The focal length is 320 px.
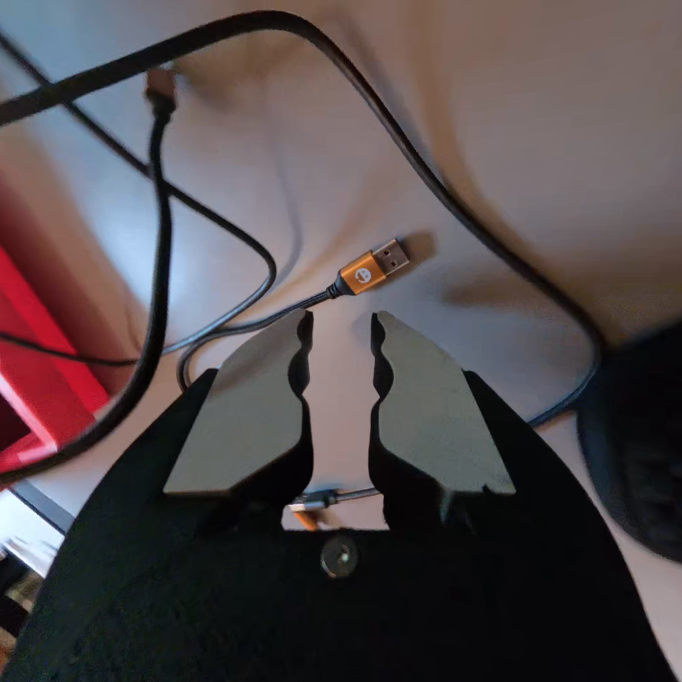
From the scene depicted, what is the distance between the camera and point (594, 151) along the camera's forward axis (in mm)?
112

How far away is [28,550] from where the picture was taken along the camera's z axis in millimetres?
424

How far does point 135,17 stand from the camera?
0.450 ft

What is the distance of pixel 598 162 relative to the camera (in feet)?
0.371

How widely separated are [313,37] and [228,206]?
3.04 inches

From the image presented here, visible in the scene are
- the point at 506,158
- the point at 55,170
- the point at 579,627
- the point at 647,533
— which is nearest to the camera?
the point at 579,627

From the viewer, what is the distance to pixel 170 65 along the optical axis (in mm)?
141

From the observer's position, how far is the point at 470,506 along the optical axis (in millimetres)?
61

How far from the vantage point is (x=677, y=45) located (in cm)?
9.7

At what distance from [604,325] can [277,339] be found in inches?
5.27

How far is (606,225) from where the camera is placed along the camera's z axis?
0.120 metres

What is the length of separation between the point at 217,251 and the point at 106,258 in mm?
81

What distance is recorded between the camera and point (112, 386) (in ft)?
0.808

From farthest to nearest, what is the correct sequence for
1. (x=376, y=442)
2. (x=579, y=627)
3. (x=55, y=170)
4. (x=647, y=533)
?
1. (x=55, y=170)
2. (x=647, y=533)
3. (x=376, y=442)
4. (x=579, y=627)

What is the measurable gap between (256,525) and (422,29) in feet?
0.524

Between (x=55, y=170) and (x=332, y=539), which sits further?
(x=55, y=170)

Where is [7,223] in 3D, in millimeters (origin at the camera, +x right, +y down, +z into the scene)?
(-217, -77, 208)

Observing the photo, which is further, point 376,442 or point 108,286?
point 108,286

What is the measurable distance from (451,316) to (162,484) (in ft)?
0.423

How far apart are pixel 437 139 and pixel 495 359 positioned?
0.324 ft

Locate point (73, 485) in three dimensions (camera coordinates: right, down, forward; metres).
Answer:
(-0.274, 0.148, 0.330)

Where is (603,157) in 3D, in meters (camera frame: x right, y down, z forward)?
(0.093, -0.065, 0.112)

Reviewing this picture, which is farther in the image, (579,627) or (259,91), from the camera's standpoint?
(259,91)
